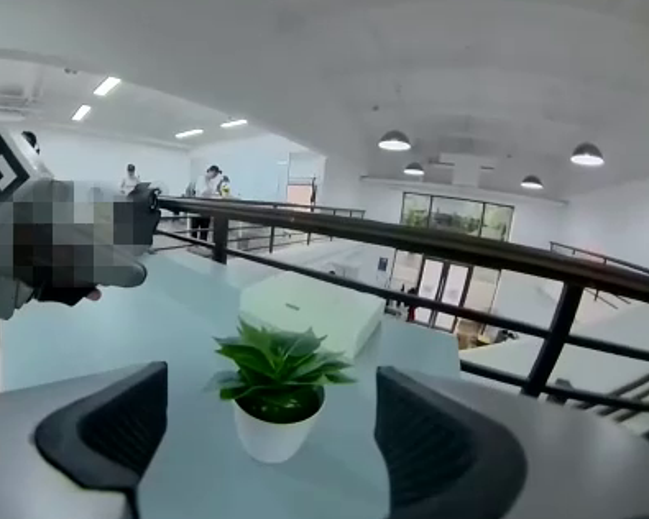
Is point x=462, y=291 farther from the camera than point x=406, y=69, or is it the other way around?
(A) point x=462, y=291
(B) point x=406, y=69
A
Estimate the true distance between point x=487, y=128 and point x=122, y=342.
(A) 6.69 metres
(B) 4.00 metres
A
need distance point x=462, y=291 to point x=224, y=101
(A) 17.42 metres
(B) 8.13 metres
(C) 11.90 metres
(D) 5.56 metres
B
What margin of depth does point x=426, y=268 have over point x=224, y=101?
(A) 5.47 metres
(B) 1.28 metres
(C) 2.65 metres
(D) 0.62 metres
A
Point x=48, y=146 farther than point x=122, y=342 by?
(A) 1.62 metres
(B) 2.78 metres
B
